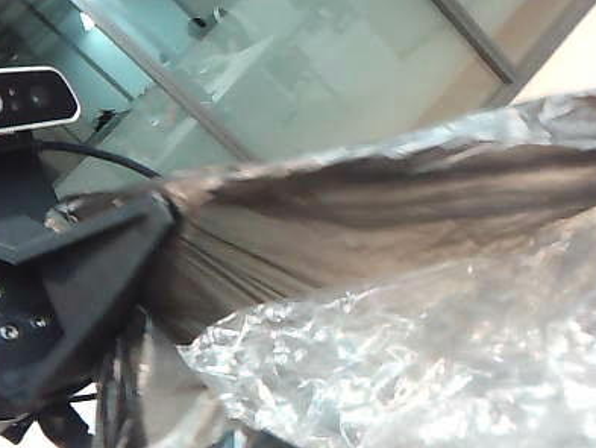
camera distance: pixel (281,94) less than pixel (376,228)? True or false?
False
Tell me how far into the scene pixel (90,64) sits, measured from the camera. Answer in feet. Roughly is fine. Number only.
10
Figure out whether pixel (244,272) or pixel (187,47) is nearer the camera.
pixel (244,272)
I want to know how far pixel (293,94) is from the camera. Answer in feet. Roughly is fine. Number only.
9
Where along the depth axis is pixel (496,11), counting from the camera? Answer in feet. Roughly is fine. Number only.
10
